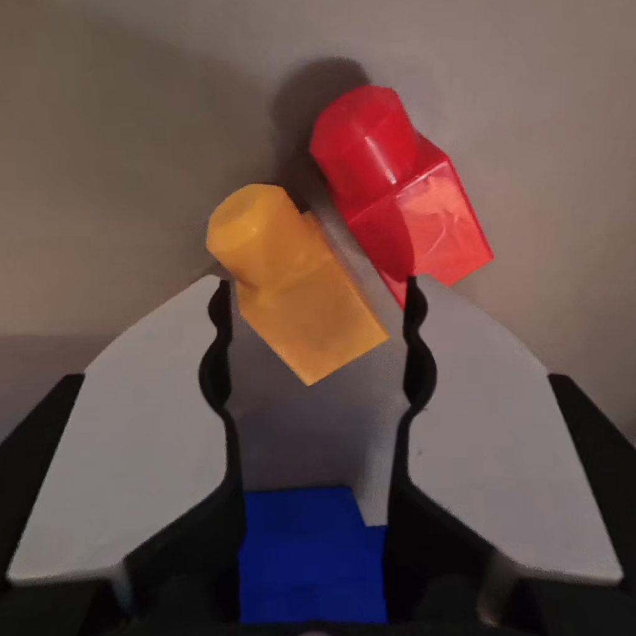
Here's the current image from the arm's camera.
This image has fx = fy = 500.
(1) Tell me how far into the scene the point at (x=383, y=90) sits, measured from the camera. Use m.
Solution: 0.126 m.
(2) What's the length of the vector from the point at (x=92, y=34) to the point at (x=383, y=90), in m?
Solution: 0.073 m.
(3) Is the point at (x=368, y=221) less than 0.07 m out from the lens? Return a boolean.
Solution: False
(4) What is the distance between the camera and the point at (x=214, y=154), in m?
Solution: 0.145 m.
